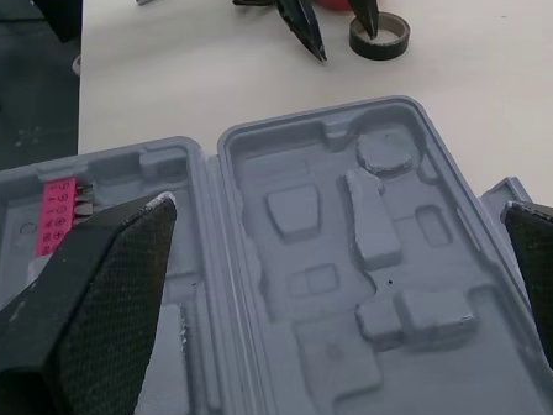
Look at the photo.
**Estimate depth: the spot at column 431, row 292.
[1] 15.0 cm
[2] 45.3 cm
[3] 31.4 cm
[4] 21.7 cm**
[4] 21.7 cm

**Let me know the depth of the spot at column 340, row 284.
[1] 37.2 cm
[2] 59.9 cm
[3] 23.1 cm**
[3] 23.1 cm

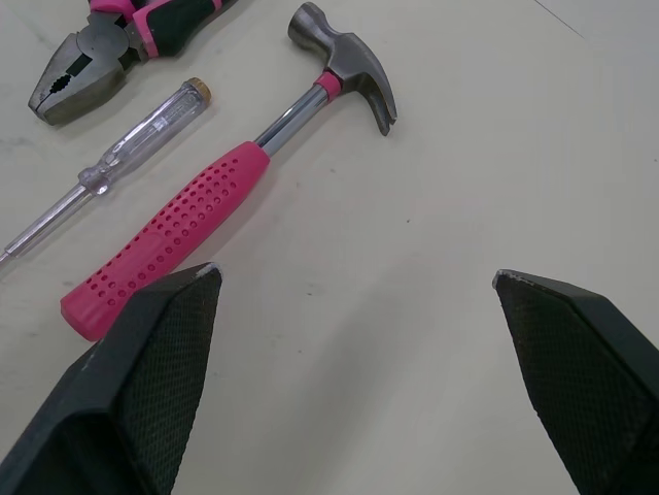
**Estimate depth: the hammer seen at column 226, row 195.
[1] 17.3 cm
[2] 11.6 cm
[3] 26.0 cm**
[1] 17.3 cm

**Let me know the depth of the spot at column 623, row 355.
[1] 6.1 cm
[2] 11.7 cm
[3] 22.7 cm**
[1] 6.1 cm

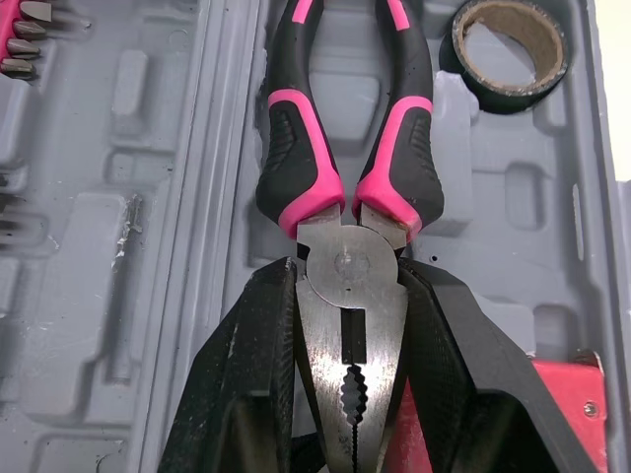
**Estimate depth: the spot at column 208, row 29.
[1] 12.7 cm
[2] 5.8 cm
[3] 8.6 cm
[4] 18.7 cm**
[1] 12.7 cm

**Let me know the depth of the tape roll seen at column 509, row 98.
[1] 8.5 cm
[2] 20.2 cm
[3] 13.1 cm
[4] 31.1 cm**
[3] 13.1 cm

